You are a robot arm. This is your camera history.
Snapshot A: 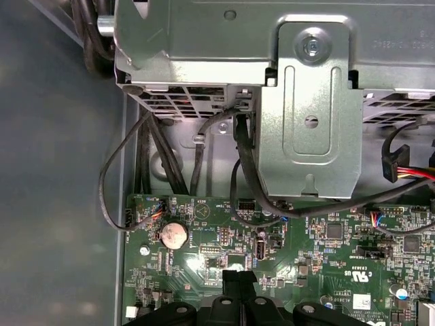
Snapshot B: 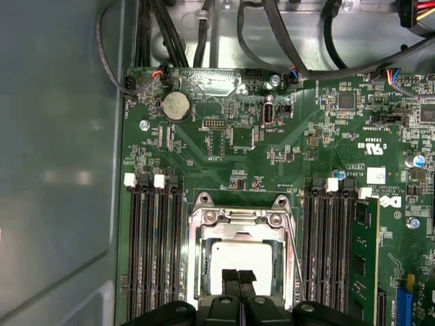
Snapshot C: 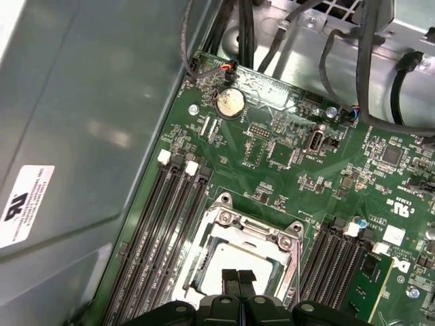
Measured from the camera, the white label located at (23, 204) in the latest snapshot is nine centimetres away.
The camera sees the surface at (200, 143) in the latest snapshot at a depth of twenty centimetres.
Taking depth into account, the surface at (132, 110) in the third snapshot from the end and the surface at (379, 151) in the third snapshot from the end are twenty centimetres apart.
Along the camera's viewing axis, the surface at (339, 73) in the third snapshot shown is twenty-one centimetres out.
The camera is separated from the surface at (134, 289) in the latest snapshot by twenty centimetres.
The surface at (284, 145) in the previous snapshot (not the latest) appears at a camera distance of nineteen centimetres.
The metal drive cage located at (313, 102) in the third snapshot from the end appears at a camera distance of thirteen centimetres.
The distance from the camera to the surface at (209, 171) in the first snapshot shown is twenty-three centimetres.
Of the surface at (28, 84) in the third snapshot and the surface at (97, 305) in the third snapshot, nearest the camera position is the surface at (28, 84) in the third snapshot.
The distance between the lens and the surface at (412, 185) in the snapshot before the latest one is nineteen centimetres.
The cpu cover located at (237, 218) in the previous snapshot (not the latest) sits nineteen centimetres from the camera.
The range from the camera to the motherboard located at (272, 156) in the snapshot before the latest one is nineteen centimetres.
